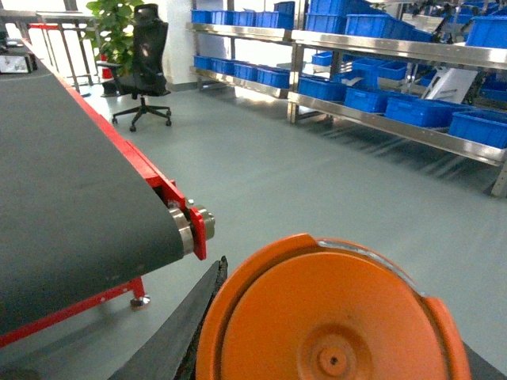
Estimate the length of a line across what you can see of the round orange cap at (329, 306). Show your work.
Actual span ≈ 5.3 cm
Endpoints: (210, 306), (445, 306)
Apparent span = 445 - 210 = 235 px
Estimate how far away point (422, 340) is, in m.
0.067
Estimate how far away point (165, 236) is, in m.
0.501
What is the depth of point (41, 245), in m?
0.440
